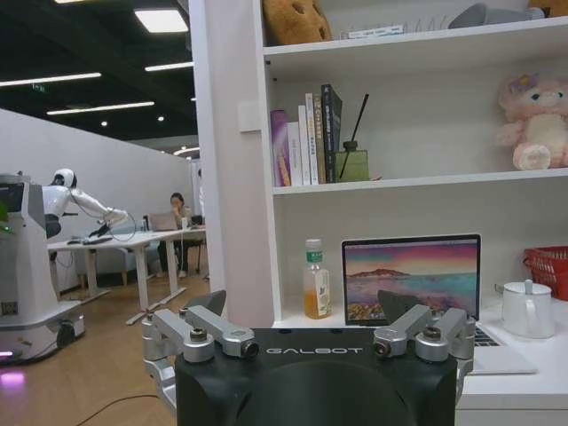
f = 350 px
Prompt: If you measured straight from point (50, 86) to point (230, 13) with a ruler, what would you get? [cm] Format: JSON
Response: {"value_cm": 655.4}

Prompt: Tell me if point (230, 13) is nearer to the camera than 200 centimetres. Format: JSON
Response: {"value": true}

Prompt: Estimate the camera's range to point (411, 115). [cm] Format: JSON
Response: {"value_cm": 106.6}

